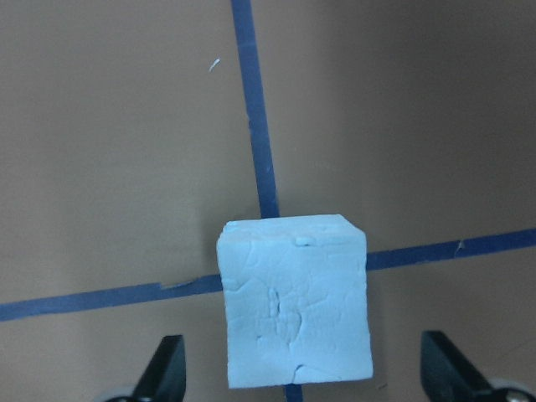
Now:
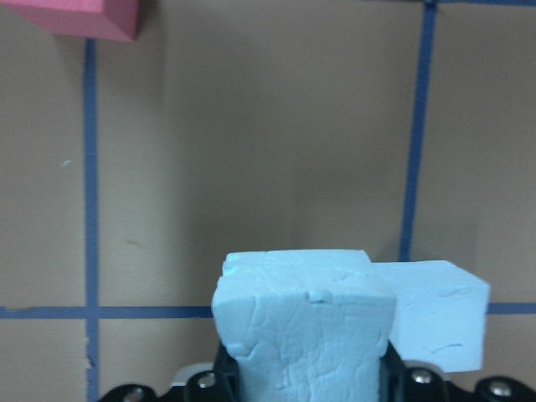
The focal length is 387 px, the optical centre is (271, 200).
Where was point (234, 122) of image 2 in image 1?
out of view
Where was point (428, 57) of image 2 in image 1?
out of view
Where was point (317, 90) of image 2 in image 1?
out of view
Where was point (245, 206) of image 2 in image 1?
out of view
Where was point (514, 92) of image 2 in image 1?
out of view
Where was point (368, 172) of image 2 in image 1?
out of view
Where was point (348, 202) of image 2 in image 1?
out of view
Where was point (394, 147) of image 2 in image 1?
out of view
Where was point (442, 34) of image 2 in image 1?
out of view
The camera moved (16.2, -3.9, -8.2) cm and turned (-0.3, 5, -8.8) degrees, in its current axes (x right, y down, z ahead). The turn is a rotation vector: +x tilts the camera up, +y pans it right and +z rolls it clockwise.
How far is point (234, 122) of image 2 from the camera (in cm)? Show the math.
Same point in image 1: out of view, so can't triangulate
Depth ≈ 28.4 cm
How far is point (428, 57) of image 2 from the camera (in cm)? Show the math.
Same point in image 1: out of view, so can't triangulate
Depth ≈ 28.9 cm
